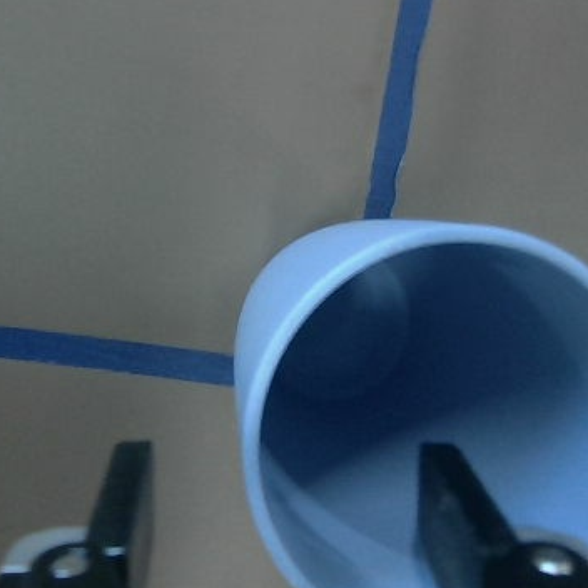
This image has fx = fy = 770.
* **the cup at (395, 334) from fingertips, gripper axes:** Right by 0.042 metres, up by 0.008 metres, forward by 0.087 metres.
